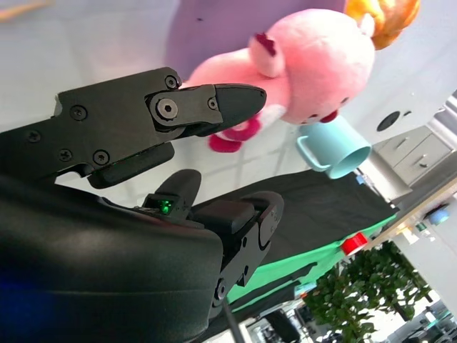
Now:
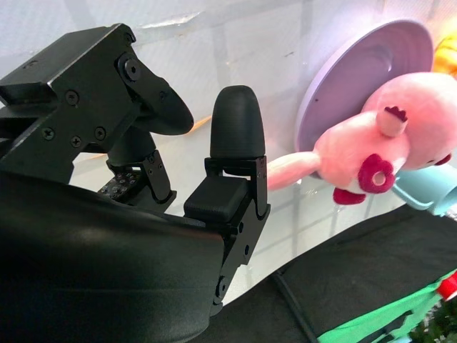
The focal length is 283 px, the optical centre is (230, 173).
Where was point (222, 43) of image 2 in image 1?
out of view
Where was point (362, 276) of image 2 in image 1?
[274, 230]
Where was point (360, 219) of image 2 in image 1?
[269, 174]
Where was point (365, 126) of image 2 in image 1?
[244, 61]
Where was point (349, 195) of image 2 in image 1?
[222, 141]
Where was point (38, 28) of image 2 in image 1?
out of view
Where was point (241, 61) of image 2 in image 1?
out of view
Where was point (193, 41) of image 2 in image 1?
out of view
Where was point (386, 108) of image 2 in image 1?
[258, 37]
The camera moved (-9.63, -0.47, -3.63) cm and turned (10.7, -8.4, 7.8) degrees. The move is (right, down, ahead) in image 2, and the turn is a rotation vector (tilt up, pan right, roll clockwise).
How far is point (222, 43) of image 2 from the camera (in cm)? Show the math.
In image 1: out of view, so can't triangulate
Estimated depth ~ 22.9 cm
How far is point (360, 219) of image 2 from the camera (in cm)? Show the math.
In image 1: (269, 174)
Lens distortion: small
Corrected for the turn = (269, 174) rotated by (-10.7, 8.4, -7.8) degrees = (317, 220)
Disparity in x = 317 - 360 = -43 px
Pixels from centre = 317 - 230 = 87 px
Depth = (focal length * move right - pixels from centre * move ahead) / disparity = (283 * (-9.63) - 87 * (-3.63)) / (-43) = (-2725.29 - (-315.81)) / (-43) = -2409.48 / (-43) = 56.0 cm
